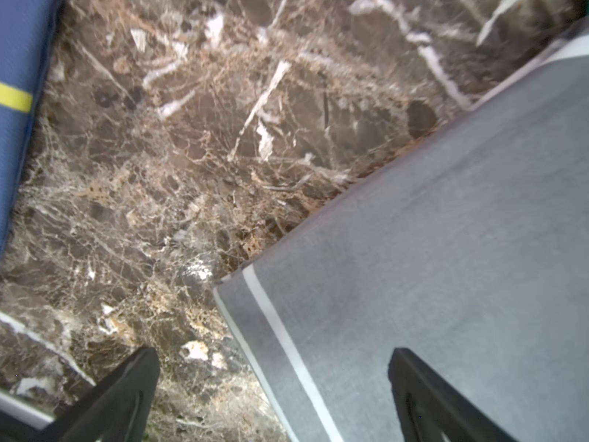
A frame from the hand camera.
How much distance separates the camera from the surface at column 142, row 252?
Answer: Maybe 13 cm.
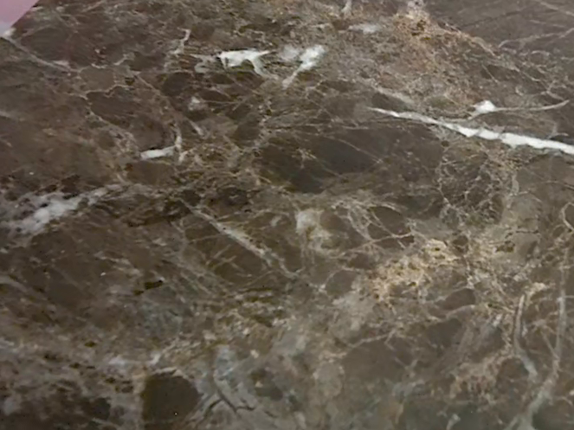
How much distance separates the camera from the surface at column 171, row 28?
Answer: Maybe 28 cm.
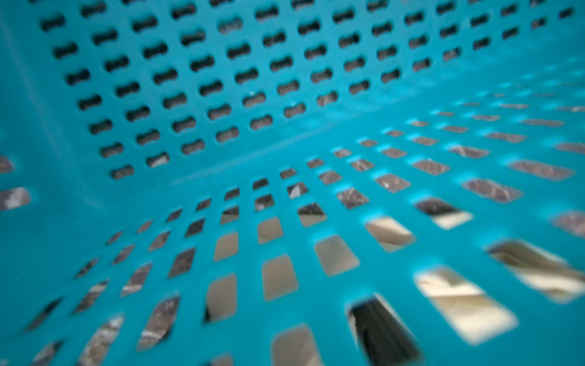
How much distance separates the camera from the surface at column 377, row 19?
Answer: Maybe 10 cm.
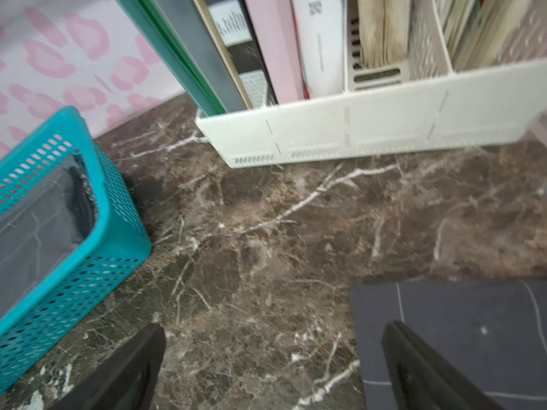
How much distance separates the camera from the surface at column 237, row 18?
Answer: Maybe 22 cm.
